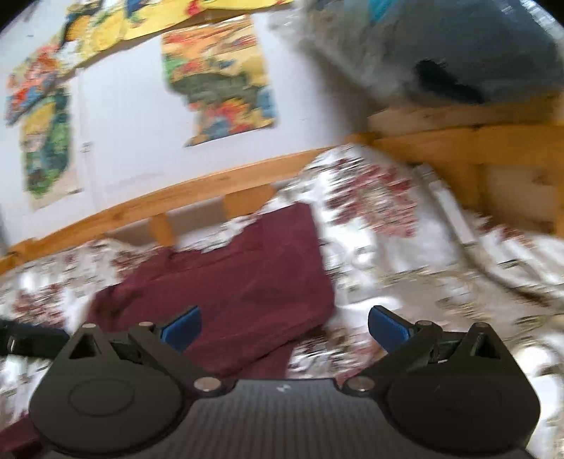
In this image, the depth of point (430, 290) is roughly 23.3 cm.
Point (385, 331) has a depth from the camera of 10.6 cm.
Point (78, 306) and point (385, 331) sit about 56.3 cm from each other.
The z-distance from the camera to point (446, 121) is 32.4 cm.
Point (147, 316) and point (420, 333) differ in depth, and the closer of them is point (420, 333).
